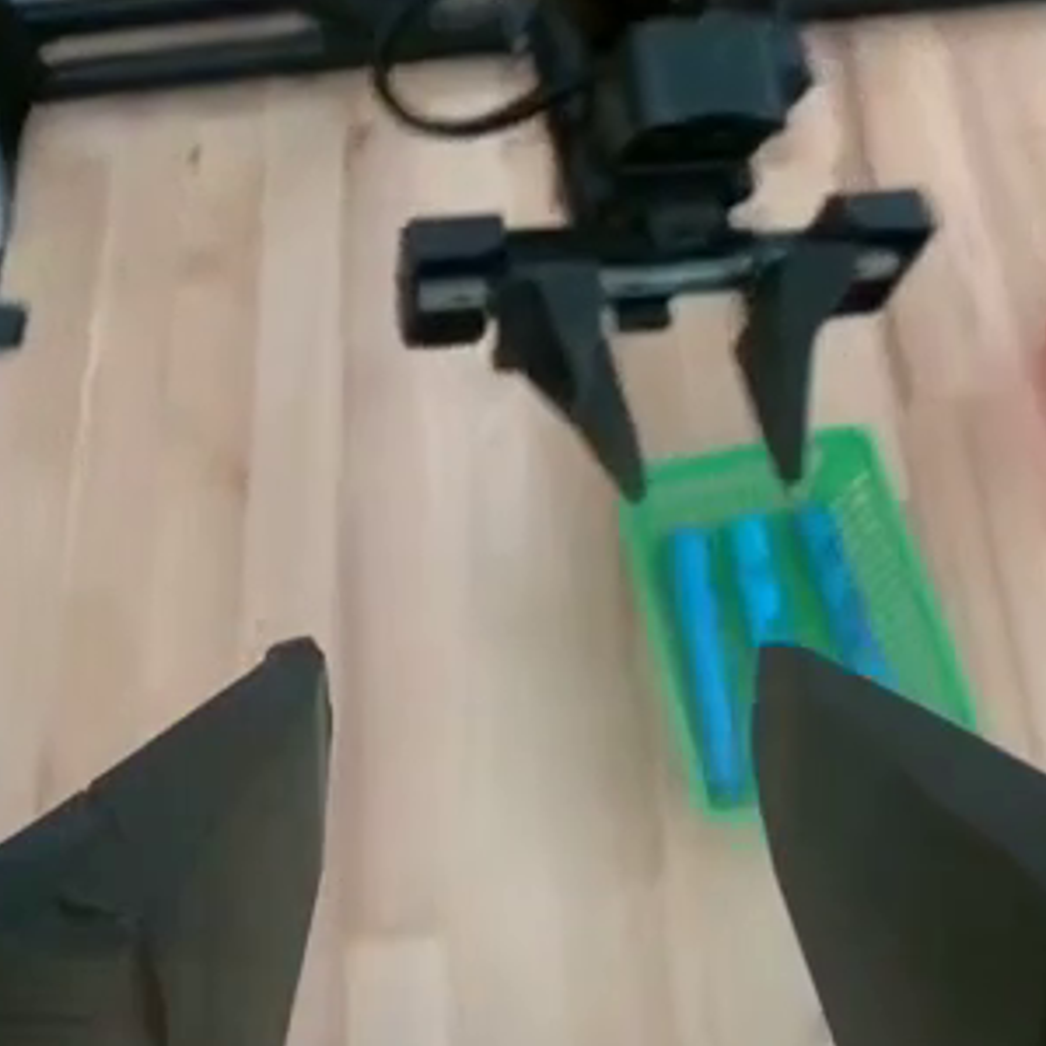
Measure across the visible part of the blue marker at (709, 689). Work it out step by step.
True span ≈ 12.1 cm
Edges: (681, 529), (728, 797)
Span in the image = √((728 - 681)² + (797 - 529)²) = 272 px
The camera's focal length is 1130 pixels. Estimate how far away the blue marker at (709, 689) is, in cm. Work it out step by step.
Distance = focal length · true span / span in the image = 1130 · 12.1 / 272 = 50.3 cm
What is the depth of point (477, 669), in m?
0.516
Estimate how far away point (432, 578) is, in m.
0.537
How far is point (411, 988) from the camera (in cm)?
46.1
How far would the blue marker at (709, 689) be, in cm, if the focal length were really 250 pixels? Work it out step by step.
Distance = focal length · true span / span in the image = 250 · 12.1 / 272 = 11.1 cm
